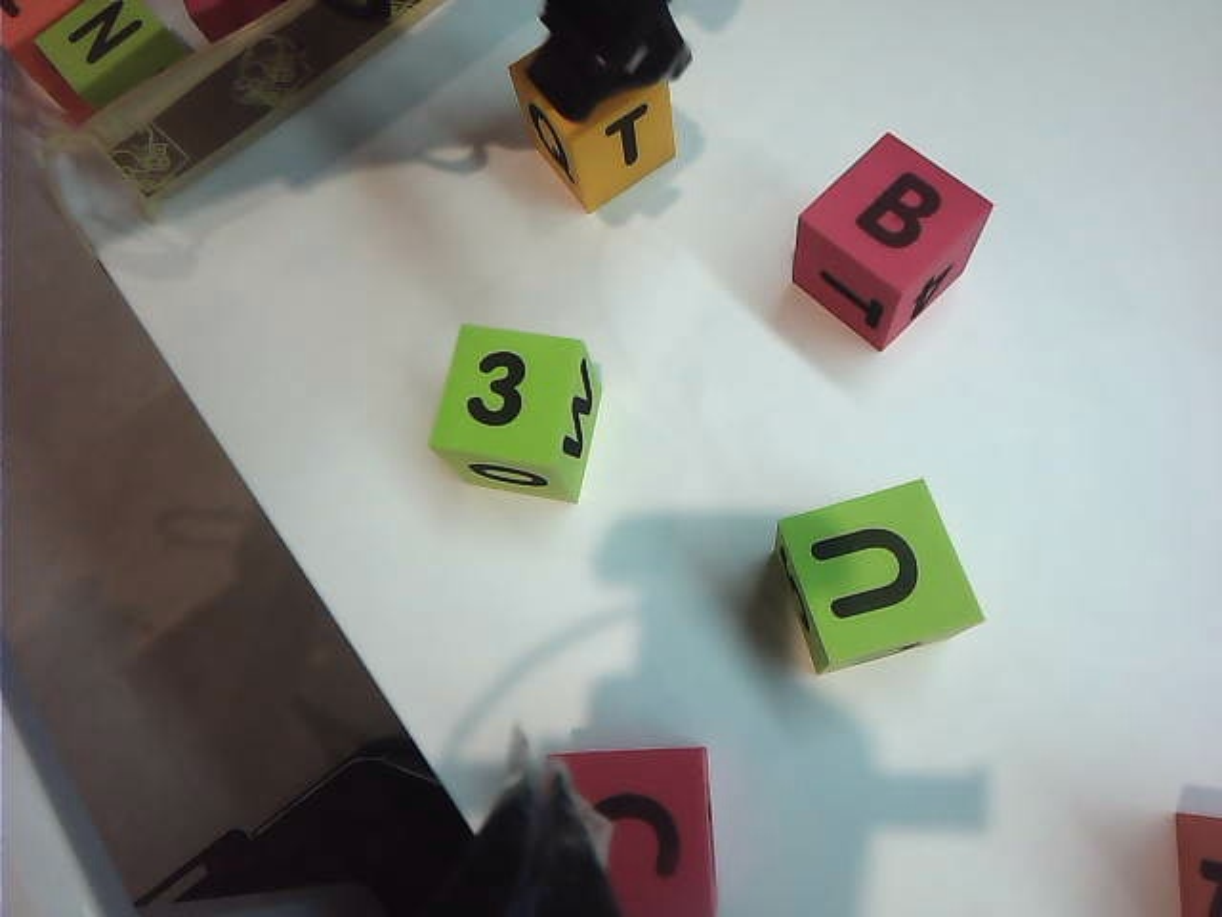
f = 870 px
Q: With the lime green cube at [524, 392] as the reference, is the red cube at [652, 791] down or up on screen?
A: down
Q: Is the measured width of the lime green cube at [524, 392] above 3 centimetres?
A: yes
